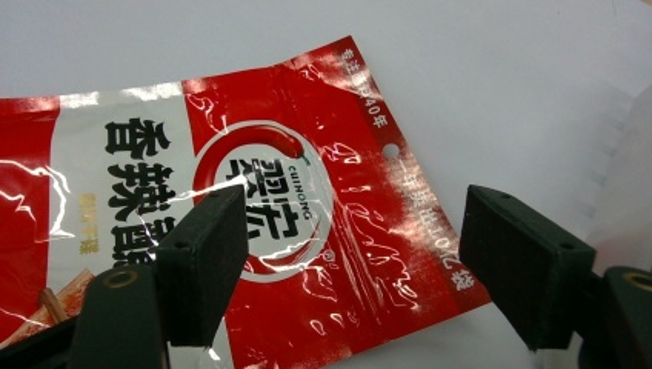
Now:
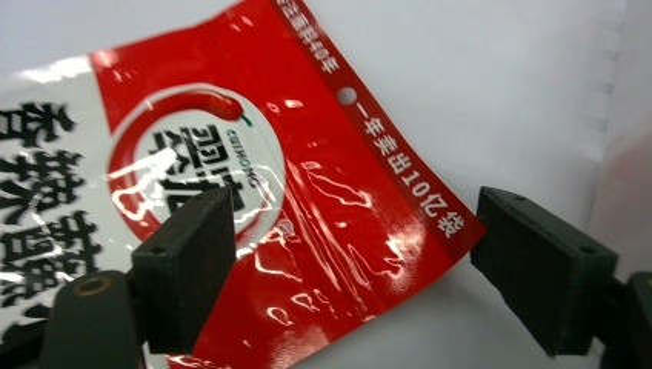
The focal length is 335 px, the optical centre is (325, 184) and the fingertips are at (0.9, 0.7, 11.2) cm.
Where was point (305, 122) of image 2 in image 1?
[354, 168]
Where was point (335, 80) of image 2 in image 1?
[383, 136]
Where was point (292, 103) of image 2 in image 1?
[345, 150]
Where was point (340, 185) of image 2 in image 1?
[377, 227]
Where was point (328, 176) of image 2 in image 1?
[368, 218]
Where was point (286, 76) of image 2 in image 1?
[342, 124]
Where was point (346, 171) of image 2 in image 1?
[383, 216]
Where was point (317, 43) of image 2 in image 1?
[371, 100]
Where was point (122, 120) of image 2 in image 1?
[205, 144]
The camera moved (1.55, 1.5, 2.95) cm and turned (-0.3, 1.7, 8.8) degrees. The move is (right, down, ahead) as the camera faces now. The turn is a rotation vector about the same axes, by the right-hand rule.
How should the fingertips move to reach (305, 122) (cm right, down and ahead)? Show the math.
Same point in image 1: (354, 168)
Lens distortion: small
Without the rotation = (354, 168) rotated by (0.3, -1.7, -8.8) degrees = (341, 163)
Parallax in y = 163 - 122 = 41 px
Pixels from centre = 163 - 184 = -21 px
Depth = (focal length · move down - pixels from centre · move ahead) / parallax = (335 · 1.5 - (-21) · 2.95) / 41 = (502.5 - (-61.95)) / 41 = 564.45 / 41 = 13.8 cm
Right of the camera = (x - centre x) · depth / focal length = (305 - 325) · 13.8 / 335 = -0.8 cm
Down from the camera = (y - centre y) · depth / focal length = (122 - 184) · 13.8 / 335 = -2.6 cm
From the fingertips = (right, down, depth) - fingertips = (-0.8, -2.6, 13.8) - (0.9, 0.7, 11.2) = (-1.7, -3.3, 2.6) cm
Between the fingers? no
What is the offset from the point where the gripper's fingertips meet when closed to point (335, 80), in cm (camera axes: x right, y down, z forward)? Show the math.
Same point in image 1: (383, 136)
Lens distortion: small
Without the rotation = (383, 136) rotated by (0.3, -1.7, -8.8) degrees = (365, 127)
Parallax in y = 127 - 80 = 47 px
Pixels from centre = 127 - 184 = -57 px
Depth = (focal length · move down - pixels from centre · move ahead) / parallax = (335 · 1.5 - (-57) · 2.95) / 47 = (502.5 - (-168.15)) / 47 = 670.65 / 47 = 14.3 cm
Right of the camera = (x - centre x) · depth / focal length = (335 - 325) · 14.3 / 335 = 0.4 cm
Down from the camera = (y - centre y) · depth / focal length = (80 - 184) · 14.3 / 335 = -4.4 cm
From the fingertips = (right, down, depth) - fingertips = (0.4, -4.4, 14.3) - (0.9, 0.7, 11.2) = (-0.5, -5.1, 3.1) cm
Between the fingers? no
